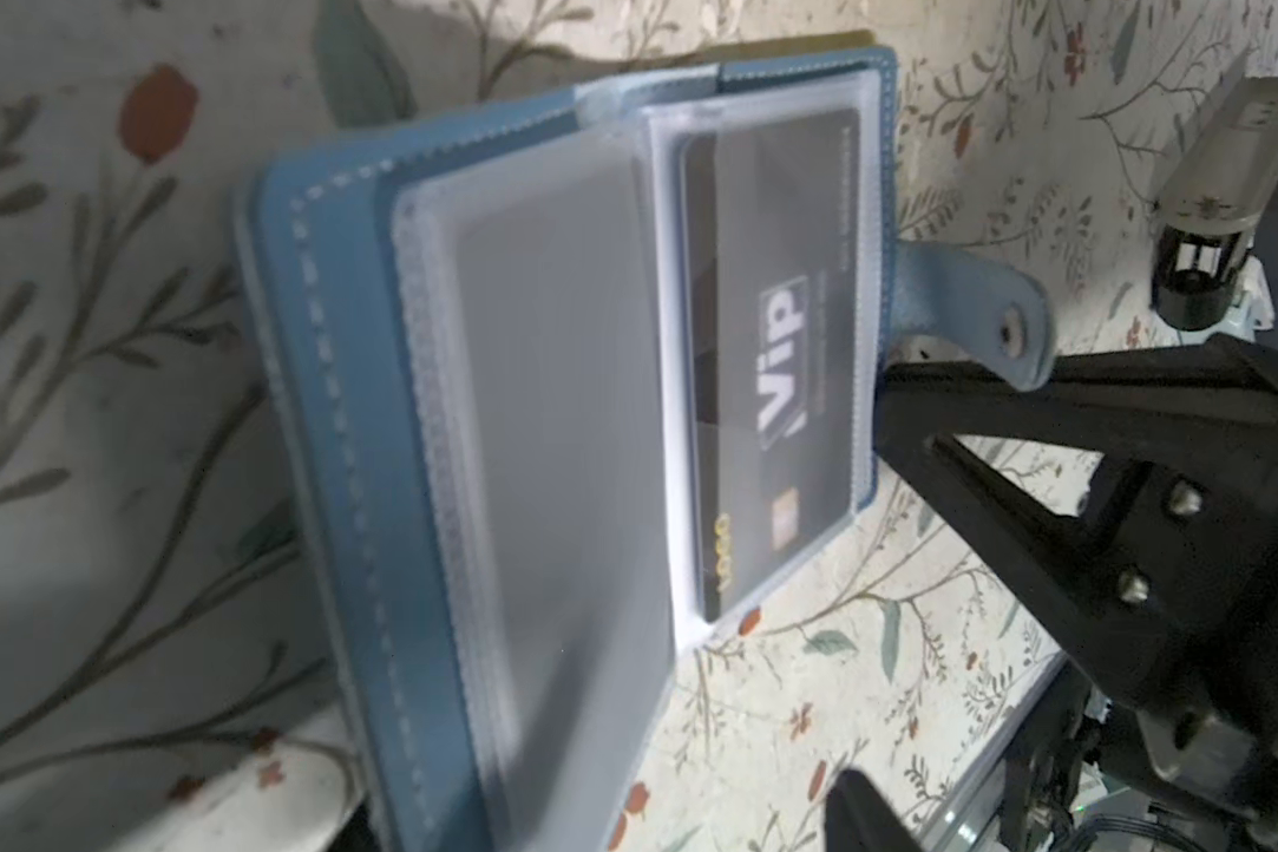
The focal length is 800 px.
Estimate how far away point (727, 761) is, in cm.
18.6
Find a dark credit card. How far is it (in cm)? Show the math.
Location: (772, 190)
Edge pixels: (769, 124), (787, 560)
Span in the image = √((787 − 769)² + (560 − 124)²) = 436 px
Real span ≈ 8.4 cm
Distance = focal length × real span / span in the image = 800 × 8.4 / 436 = 15.4 cm
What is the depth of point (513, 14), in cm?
11.0
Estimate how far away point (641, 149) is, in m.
0.119
